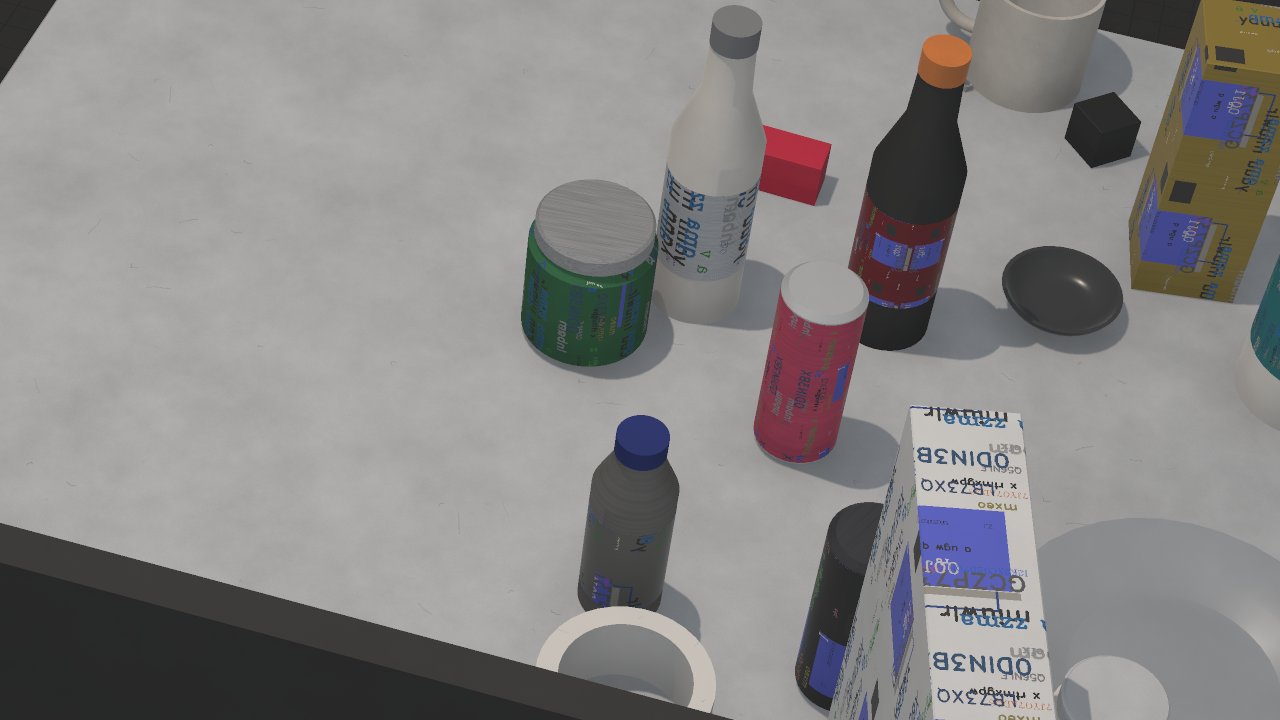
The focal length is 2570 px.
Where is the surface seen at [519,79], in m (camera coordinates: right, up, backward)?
(-0.086, 0.200, -1.835)

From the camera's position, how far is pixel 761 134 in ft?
5.235

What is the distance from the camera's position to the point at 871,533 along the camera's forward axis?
140.3 centimetres

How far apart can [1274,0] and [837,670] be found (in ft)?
6.533

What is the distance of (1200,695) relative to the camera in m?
1.513

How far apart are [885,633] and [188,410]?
1.741 ft

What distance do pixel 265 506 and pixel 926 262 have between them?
44.2cm

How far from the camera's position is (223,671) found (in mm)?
1108

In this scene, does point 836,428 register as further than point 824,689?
Yes

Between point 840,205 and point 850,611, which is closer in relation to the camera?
point 850,611

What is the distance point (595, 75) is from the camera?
184.6 centimetres

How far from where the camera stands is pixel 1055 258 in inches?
68.63

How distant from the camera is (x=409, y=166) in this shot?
1.762m

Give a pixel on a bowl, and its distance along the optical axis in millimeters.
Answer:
(1062, 290), 1736 millimeters

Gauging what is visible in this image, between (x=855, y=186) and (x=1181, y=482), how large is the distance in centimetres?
32.0

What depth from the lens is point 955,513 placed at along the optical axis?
47.04 inches

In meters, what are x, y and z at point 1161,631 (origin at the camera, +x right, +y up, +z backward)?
(0.313, -0.163, -1.543)

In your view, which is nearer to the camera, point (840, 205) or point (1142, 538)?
point (1142, 538)
